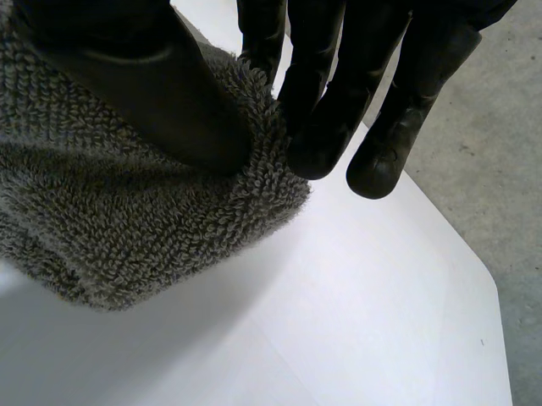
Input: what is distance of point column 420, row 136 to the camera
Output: 24.9in
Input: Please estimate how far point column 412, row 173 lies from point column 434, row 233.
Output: 5.9in
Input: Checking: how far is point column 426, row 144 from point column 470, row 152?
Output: 3.0in
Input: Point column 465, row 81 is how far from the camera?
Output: 22.5in
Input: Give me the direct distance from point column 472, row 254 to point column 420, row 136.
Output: 9.8in
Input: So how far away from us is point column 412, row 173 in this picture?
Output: 26.0in
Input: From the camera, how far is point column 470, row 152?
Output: 23.7in
